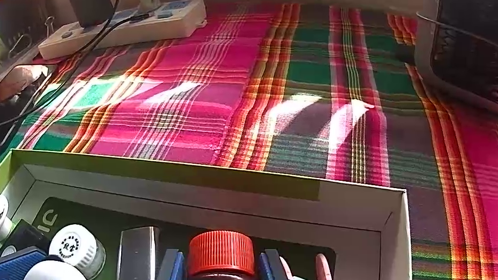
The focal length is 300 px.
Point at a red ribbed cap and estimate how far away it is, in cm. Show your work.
Location: (221, 253)
Opposite edges: (188, 253), (253, 253)
Span in pixels = 253 - 188 = 65 px
Physical span ≈ 2.5 cm
Distance from the camera = focal length · physical span / span in pixels = 300 · 2.5 / 65 = 11.5 cm
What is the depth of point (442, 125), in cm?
17.3
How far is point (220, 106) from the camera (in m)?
0.218
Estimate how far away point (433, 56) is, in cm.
17.6
